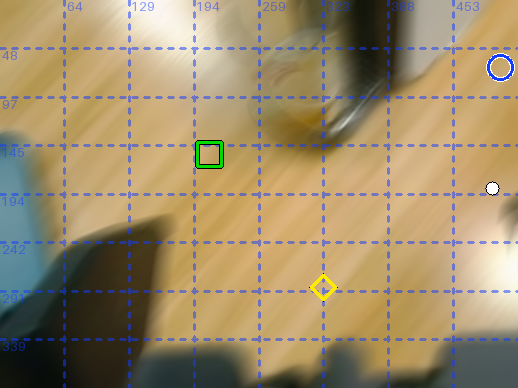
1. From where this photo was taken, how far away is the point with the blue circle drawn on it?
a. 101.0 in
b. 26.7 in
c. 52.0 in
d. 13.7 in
d
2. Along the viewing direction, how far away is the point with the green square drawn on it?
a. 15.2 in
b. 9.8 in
a
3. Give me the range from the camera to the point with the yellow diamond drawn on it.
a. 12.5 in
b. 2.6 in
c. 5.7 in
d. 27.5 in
a
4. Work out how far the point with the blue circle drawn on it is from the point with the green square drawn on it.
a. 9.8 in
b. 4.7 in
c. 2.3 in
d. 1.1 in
a
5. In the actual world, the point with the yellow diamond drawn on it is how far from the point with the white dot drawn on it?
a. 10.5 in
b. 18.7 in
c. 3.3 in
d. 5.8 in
d
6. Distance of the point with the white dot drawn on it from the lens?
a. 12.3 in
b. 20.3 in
a
